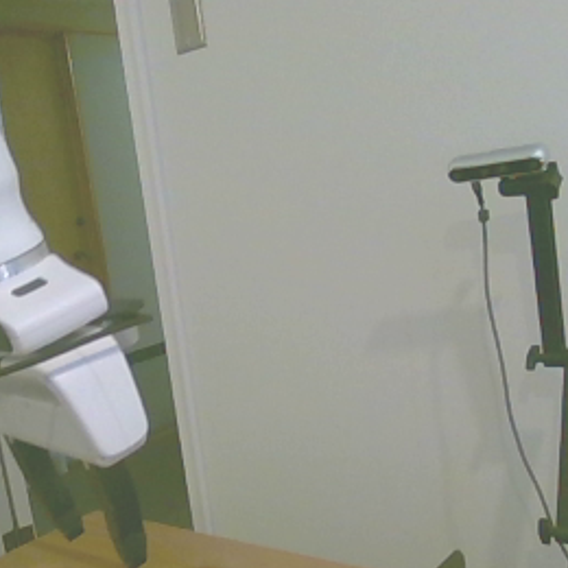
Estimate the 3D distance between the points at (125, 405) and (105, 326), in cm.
4.8
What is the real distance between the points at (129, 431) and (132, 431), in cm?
0.2
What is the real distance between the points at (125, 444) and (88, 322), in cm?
7.5
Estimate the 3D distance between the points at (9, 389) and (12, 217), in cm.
11.6
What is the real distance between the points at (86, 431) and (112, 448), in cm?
1.9
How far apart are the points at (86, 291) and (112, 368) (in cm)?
4.6
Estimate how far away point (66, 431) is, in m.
0.53
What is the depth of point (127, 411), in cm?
50.6
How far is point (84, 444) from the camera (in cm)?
51.8
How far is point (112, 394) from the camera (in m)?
0.50
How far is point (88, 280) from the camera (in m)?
0.51
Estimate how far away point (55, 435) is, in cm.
54.5
